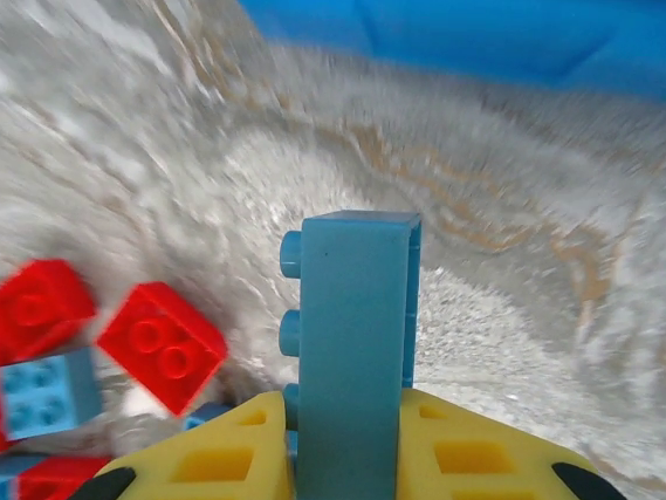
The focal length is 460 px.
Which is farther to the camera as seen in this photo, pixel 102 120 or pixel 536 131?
pixel 102 120

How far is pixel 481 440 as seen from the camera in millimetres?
70

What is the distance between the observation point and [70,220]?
215 millimetres

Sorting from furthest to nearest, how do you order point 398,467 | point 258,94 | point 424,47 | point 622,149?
1. point 258,94
2. point 622,149
3. point 424,47
4. point 398,467

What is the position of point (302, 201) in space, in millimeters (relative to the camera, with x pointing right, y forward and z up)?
(-13, 197, 21)

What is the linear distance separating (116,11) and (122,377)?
0.558 ft

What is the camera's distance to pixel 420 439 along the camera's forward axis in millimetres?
71

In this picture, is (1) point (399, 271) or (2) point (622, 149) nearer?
(1) point (399, 271)

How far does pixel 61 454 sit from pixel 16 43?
0.647ft

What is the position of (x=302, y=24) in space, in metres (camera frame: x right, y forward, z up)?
(-0.010, 0.150, 0.075)

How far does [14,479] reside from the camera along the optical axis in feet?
0.629

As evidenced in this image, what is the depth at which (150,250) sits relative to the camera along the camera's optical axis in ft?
0.682

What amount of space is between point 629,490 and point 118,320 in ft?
0.696

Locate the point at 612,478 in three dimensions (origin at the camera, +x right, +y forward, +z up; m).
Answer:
(0.109, 0.177, -0.089)

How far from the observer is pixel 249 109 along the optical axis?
20.0 cm

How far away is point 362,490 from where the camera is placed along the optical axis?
8.4 centimetres

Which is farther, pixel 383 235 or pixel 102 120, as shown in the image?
pixel 102 120

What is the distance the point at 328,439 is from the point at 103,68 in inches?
8.08

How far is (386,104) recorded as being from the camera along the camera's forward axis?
191 millimetres

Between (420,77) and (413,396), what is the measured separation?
143 millimetres

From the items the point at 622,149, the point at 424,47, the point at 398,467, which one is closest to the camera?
the point at 398,467

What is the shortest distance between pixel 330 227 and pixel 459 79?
13.7cm

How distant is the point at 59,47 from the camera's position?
216mm
